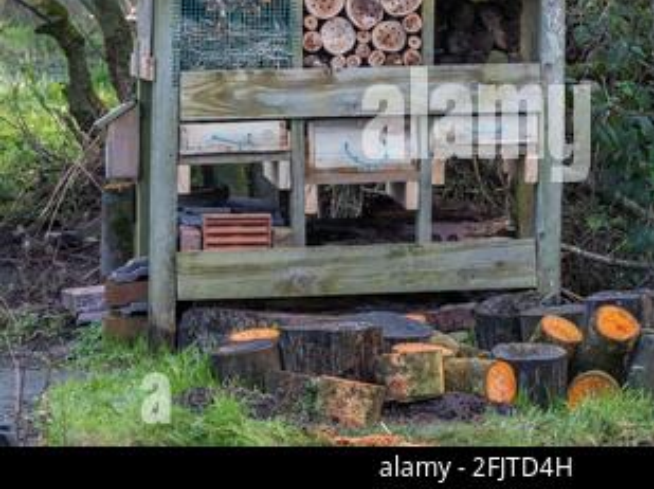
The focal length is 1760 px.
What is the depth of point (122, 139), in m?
9.438
